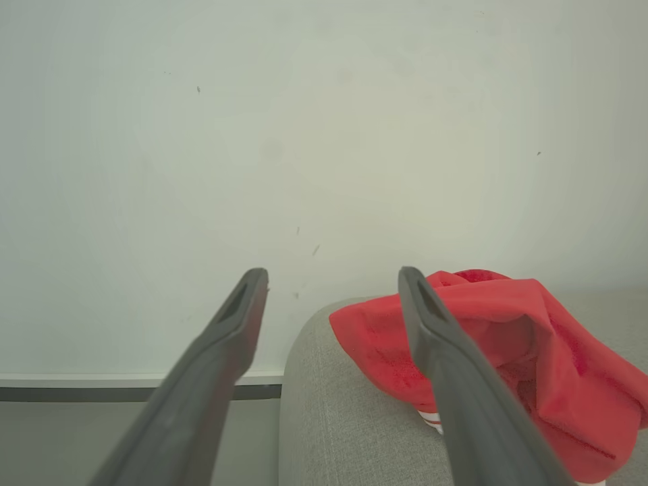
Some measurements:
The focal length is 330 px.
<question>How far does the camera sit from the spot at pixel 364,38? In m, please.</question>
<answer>0.467 m</answer>
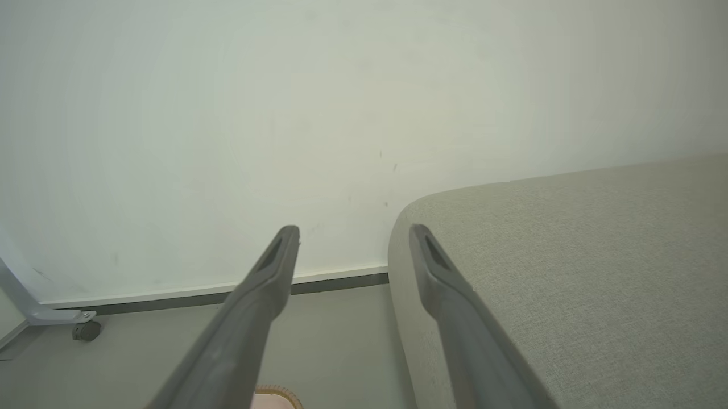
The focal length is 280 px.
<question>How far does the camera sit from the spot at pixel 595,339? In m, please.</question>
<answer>0.219 m</answer>
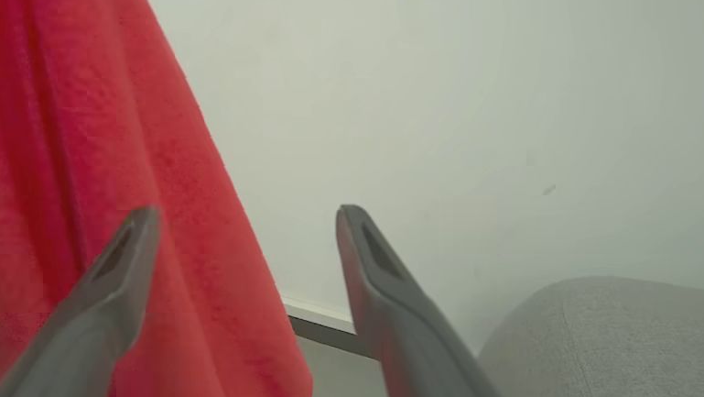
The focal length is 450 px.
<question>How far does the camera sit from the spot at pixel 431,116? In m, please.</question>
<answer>0.565 m</answer>
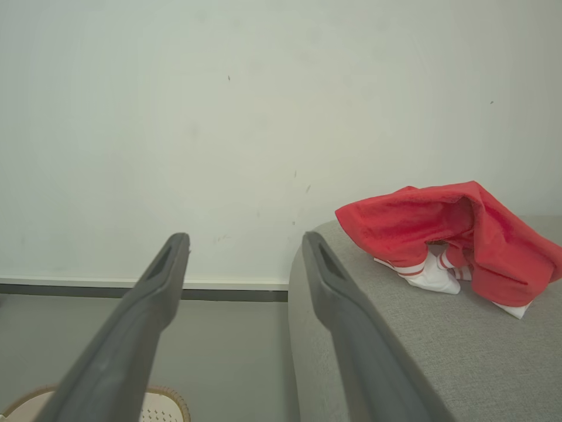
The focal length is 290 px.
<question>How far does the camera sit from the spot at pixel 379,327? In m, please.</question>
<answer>0.069 m</answer>
